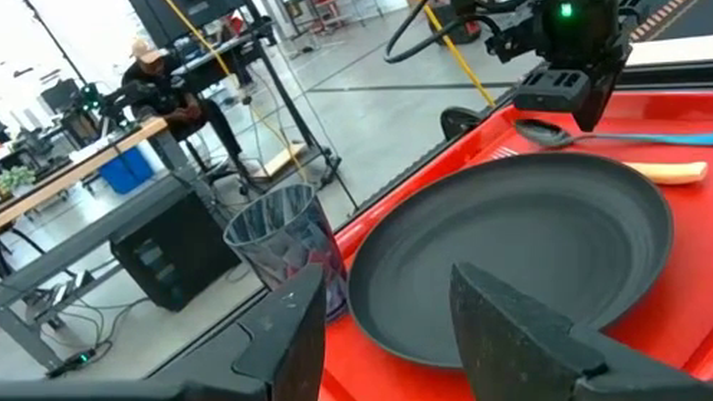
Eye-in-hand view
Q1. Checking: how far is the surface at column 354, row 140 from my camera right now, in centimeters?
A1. Around 358.2 cm.

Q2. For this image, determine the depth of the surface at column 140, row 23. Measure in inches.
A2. Around 101.1 in.

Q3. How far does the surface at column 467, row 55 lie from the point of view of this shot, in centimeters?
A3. Around 412.0 cm.

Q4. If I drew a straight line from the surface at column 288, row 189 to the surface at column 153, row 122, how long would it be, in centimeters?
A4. Around 247.6 cm.

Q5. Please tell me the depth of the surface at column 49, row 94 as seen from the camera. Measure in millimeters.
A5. Around 3524 mm.

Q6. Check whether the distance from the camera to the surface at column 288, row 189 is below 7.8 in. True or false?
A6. False.

